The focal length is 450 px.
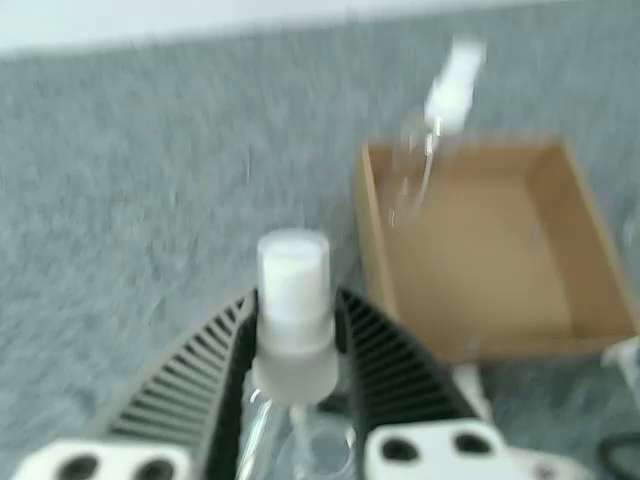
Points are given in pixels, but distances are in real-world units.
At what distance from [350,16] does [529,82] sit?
0.22 meters

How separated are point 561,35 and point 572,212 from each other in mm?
271

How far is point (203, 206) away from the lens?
15.31 inches

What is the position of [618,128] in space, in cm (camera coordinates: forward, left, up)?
(44.4, -29.3, 11.4)

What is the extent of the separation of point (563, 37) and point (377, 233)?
1.224 ft

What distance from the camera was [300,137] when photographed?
0.43 meters

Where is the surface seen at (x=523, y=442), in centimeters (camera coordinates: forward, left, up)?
(29.8, -13.4, -13.0)

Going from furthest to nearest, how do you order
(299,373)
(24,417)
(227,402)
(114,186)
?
(114,186), (24,417), (299,373), (227,402)

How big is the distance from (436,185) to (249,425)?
0.25 m

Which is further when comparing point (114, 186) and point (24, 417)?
point (114, 186)

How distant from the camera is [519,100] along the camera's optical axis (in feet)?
1.53

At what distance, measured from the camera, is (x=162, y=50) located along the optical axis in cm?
48.4

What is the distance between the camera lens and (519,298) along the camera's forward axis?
1.152ft

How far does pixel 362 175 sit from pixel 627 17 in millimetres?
419

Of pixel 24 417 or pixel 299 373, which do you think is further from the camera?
pixel 24 417

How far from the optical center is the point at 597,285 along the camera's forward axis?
32.4cm

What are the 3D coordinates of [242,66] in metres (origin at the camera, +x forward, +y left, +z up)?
(0.476, 0.081, 0.188)

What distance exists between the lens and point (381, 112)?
45.2 centimetres

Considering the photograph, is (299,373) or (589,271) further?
(589,271)

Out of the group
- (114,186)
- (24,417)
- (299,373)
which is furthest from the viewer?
(114,186)

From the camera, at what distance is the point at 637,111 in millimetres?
454

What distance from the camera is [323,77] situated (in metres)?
0.47

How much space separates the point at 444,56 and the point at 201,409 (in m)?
0.50
